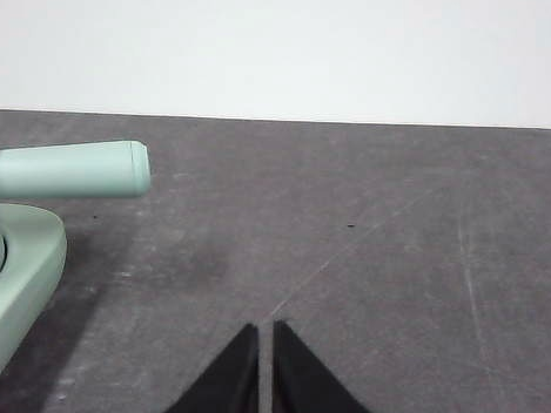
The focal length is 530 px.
Please compute the straight-line distance between the dark grey table @ (407, 239) and point (509, 338). Use cm.
12.8 centimeters
What's the distance from my viewpoint to the dark grey table @ (407, 239)? Use cm.
45.4 centimeters
How far would I have to move to get from point (452, 312) to point (92, 290) in a straight line? Use cm.
25.2 centimeters
Relative to the camera, is point (335, 117) nearer than point (370, 272)?
no
Point (17, 62) — depth? Use cm.
69.7 centimeters
Checking: how far is point (373, 277) from my camera right now? Use cm.
40.0 centimeters
